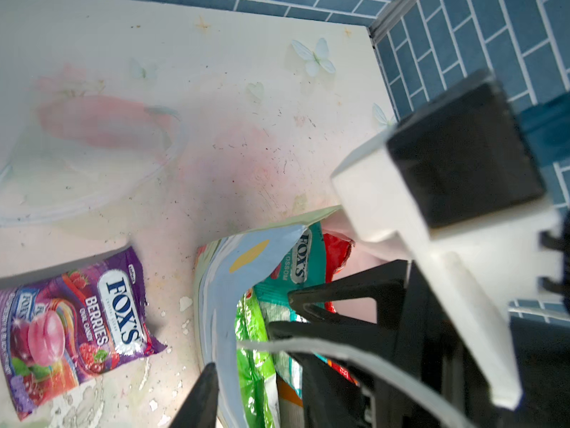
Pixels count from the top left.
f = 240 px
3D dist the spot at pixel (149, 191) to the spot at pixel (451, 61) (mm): 707
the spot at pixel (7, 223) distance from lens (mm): 249
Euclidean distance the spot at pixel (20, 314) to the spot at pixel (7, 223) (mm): 105
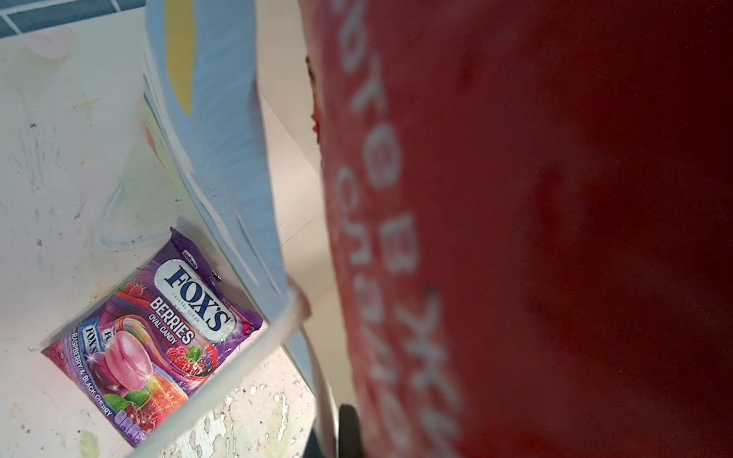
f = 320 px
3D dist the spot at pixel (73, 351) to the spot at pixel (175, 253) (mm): 117
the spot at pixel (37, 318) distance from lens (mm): 281
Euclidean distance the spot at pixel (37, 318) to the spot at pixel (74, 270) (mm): 52
